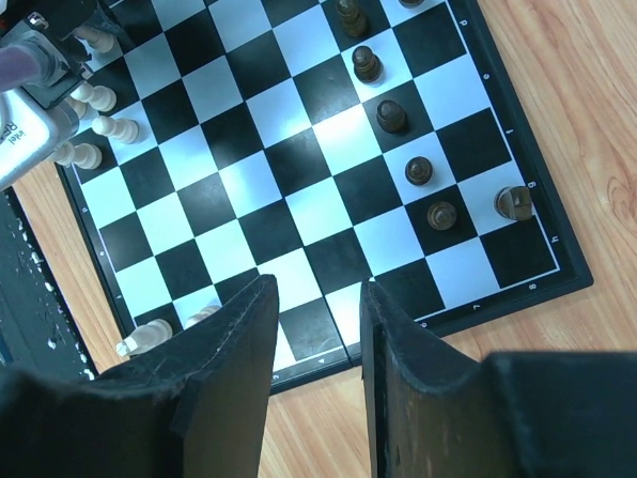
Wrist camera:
Q1. Using depth, how far is the spot at pixel (633, 172) from the spot at pixel (479, 172)? Round it. Say it as you would aloud.
A1. eight centimetres

Q2. Tell me the distance from the viewpoint to the spot at pixel (93, 311). Round it. Say it as you would aloud.
A2. thirty-three centimetres

Q3. how far is it the spot at pixel (96, 86) to the spot at pixel (81, 301)
Round it. Say it as you would aloud.
A3. fifteen centimetres

